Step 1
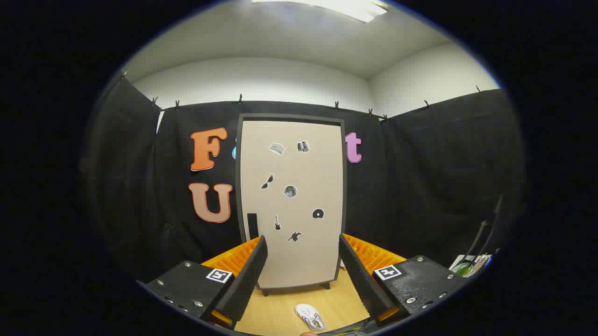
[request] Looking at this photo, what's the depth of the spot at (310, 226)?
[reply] approximately 487 millimetres
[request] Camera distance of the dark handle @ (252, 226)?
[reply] approximately 412 millimetres
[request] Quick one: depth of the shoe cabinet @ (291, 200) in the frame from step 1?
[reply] approximately 473 millimetres
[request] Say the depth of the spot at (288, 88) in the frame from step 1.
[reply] approximately 1630 millimetres
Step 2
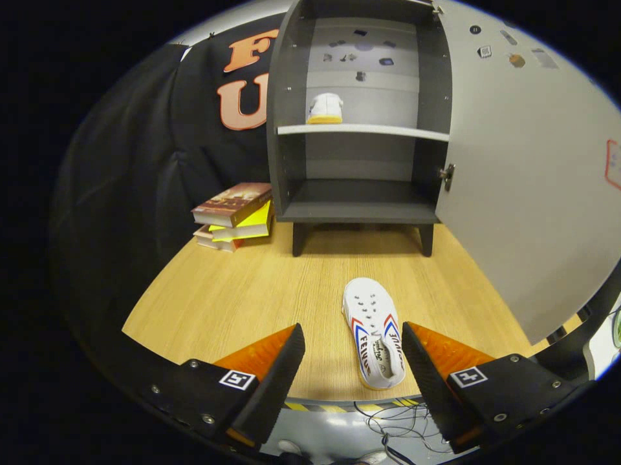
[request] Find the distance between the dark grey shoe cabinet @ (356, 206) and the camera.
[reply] approximately 443 millimetres
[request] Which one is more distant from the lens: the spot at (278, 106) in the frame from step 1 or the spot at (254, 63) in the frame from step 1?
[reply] the spot at (254, 63) in the frame from step 1
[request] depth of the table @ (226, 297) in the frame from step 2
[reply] approximately 384 millimetres
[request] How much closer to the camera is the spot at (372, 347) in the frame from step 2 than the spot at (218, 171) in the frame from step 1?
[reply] 669 millimetres
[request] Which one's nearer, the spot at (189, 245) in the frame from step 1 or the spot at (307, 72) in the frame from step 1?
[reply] the spot at (189, 245) in the frame from step 1
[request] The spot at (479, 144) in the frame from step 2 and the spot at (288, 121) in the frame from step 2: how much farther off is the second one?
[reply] approximately 172 millimetres
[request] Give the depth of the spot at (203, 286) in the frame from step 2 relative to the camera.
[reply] approximately 414 millimetres
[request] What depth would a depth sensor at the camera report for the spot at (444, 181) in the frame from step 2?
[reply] approximately 336 millimetres
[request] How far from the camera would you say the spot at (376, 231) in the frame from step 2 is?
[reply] approximately 556 millimetres
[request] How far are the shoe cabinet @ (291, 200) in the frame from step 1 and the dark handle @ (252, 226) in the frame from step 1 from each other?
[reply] approximately 153 millimetres
